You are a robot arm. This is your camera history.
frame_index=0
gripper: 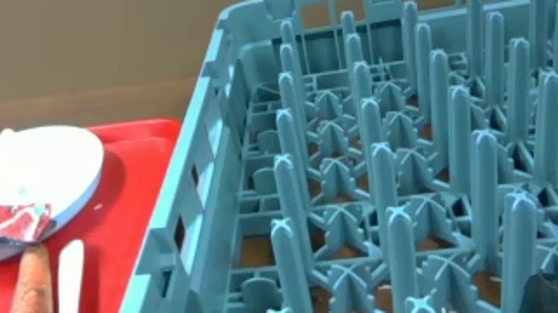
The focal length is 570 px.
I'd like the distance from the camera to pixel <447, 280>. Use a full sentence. The z-distance from the camera to pixel <447, 280> is 12.2 inches.
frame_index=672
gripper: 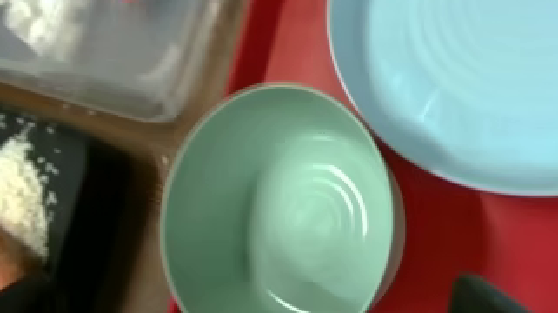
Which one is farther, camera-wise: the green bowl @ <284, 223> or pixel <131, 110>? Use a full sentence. Given the green bowl @ <284, 223> and pixel <131, 110>, the farther one from the lens is pixel <131, 110>.
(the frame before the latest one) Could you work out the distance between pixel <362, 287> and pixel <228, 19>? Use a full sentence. The vector from pixel <362, 287> to pixel <228, 19> has a length of 11.1 inches.
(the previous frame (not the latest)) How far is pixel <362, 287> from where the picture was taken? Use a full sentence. The estimated depth of pixel <362, 287> from the camera is 12.7 inches.
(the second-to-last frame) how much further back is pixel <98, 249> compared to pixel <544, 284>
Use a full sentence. Measured from the camera, pixel <98, 249> sits behind pixel <544, 284> by 12.5 inches.
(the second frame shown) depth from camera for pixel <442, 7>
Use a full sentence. The picture puts pixel <442, 7> at a depth of 10.5 inches.
